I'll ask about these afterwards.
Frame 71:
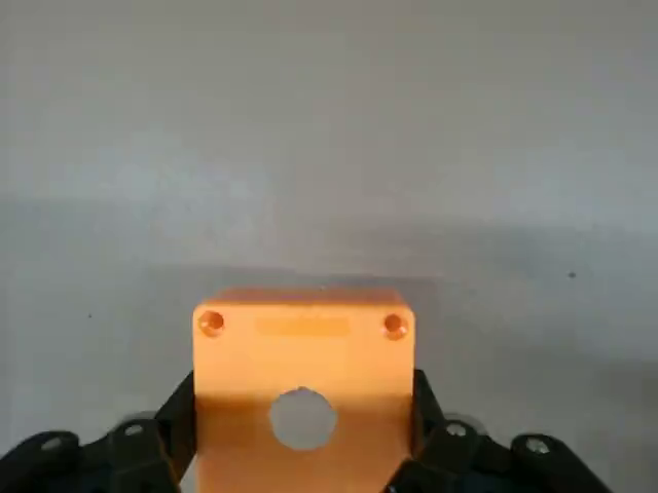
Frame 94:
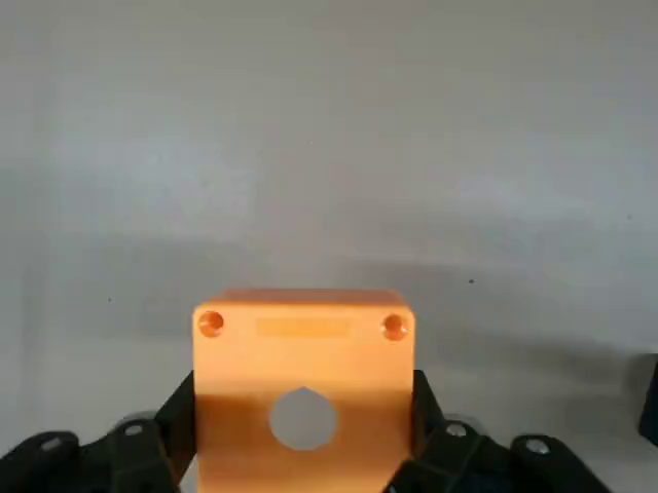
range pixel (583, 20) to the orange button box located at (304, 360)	34.8 cm
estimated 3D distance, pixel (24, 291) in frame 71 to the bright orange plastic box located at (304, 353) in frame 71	22.6 cm
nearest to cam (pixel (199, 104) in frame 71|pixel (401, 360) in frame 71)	pixel (401, 360) in frame 71
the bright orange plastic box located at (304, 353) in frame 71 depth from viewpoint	12.5 cm
